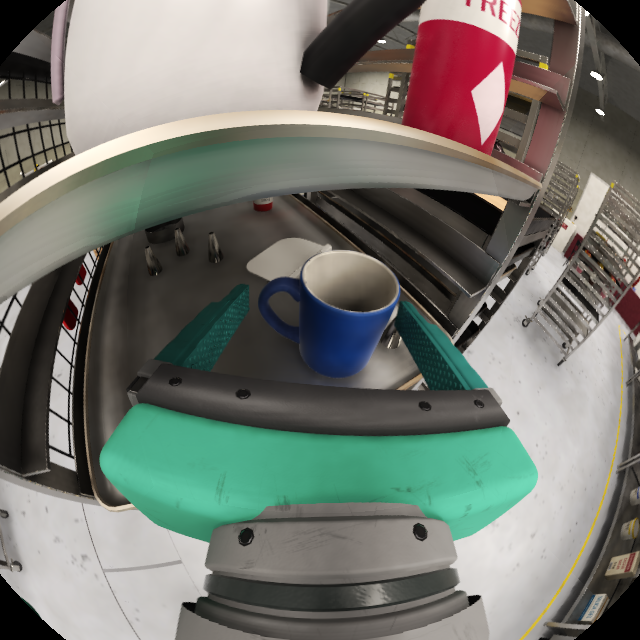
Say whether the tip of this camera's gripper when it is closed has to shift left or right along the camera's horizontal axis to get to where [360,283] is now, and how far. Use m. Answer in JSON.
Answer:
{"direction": "right", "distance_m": 0.035}

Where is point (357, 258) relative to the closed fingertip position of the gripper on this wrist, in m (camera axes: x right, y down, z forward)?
(0.030, -0.043, 0.007)

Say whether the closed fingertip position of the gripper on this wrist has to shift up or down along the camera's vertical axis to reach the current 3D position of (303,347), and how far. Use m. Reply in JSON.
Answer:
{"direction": "down", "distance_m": 0.038}

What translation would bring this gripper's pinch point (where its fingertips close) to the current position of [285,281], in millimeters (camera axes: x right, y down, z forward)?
(-31, -18, -16)

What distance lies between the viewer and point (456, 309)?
0.255 metres

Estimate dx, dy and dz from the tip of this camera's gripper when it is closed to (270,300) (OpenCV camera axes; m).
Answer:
(-0.065, -0.011, 0.091)

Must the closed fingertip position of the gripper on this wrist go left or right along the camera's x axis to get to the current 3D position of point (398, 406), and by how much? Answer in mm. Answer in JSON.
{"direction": "right", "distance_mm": 21}

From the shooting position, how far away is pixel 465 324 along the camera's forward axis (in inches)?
10.04

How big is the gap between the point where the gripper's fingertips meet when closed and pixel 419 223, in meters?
0.159

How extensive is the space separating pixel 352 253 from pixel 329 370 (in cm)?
10.7

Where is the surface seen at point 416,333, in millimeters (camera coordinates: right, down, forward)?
(68, 10, 165)

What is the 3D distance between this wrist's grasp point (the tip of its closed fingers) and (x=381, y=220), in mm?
144

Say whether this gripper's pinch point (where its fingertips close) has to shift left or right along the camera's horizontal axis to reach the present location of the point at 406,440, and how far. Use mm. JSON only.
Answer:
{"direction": "right", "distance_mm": 20}

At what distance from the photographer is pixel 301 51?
56 millimetres

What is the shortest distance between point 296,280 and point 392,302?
0.254 feet

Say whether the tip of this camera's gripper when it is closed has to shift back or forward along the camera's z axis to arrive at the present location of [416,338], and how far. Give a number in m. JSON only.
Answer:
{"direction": "back", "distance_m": 0.045}

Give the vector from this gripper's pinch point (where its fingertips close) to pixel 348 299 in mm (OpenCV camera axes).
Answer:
(26, -8, 44)

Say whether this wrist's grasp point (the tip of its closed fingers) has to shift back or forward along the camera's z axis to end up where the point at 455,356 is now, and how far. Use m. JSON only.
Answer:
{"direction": "back", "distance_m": 0.083}

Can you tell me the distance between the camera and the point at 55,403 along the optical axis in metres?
0.994

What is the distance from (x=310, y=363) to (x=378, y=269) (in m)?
0.107
